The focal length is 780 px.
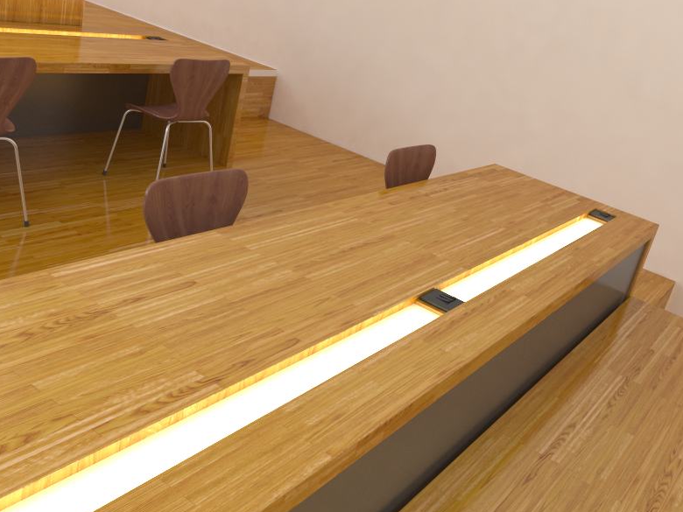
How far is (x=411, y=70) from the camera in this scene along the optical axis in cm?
519

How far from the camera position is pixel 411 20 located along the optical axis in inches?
201

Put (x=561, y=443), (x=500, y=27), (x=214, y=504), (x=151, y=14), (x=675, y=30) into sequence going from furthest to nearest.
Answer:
(x=151, y=14)
(x=500, y=27)
(x=675, y=30)
(x=561, y=443)
(x=214, y=504)

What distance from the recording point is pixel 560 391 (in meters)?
2.29

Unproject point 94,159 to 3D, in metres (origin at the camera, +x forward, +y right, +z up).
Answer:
(4.15, -1.31, 0.51)

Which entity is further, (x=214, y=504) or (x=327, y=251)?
(x=327, y=251)

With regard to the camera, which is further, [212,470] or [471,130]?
[471,130]

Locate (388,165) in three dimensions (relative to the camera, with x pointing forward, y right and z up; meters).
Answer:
(2.85, 0.17, 0.33)

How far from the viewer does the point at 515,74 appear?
4.79 m

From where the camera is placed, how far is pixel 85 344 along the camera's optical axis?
1.39m

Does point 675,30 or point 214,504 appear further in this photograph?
point 675,30

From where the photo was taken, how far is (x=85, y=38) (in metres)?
4.00

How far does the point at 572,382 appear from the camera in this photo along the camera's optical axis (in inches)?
92.9

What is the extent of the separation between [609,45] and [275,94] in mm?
2514

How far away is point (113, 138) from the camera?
4.57 meters

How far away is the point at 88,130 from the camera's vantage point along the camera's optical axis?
4.56 meters

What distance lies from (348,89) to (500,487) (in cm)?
409

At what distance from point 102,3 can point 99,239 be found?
4203 millimetres

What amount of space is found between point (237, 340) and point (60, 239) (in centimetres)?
191

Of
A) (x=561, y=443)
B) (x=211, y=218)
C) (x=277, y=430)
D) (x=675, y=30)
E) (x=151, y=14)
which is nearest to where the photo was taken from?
(x=277, y=430)

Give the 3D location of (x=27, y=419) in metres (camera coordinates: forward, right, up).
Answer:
(1.17, -0.46, -0.24)

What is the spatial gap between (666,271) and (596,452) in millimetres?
2807

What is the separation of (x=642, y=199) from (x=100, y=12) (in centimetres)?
450
